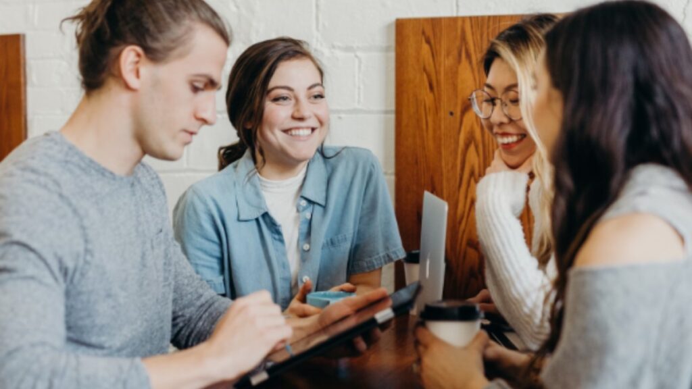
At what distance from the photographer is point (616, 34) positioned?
839 mm

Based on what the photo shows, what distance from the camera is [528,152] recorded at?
161 centimetres

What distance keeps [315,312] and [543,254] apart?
1.56ft

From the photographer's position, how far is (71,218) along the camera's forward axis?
955mm

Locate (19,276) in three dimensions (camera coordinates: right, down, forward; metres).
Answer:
(-0.36, 0.09, 0.84)

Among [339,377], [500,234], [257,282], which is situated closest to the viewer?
[339,377]

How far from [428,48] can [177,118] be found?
104 cm

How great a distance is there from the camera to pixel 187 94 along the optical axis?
109 cm

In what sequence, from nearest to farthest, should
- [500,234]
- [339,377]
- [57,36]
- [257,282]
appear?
1. [339,377]
2. [500,234]
3. [257,282]
4. [57,36]

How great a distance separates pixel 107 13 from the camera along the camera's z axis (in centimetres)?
107

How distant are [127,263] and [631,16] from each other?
2.39 ft

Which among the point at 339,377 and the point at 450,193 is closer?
the point at 339,377

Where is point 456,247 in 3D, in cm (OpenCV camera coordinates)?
(30, 14, 204)

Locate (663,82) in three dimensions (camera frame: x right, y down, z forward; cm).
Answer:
(35, -12, 82)

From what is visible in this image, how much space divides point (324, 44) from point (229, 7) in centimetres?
30

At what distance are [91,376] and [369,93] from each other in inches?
51.8

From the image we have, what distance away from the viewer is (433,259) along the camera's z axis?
1.26 metres

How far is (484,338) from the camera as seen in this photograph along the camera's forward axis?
3.34 feet

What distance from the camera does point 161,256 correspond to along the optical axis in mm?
1194

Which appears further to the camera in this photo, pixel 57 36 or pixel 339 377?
pixel 57 36

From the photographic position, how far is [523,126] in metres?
1.58

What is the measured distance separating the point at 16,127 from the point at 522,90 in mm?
1535

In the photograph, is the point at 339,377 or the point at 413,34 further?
the point at 413,34
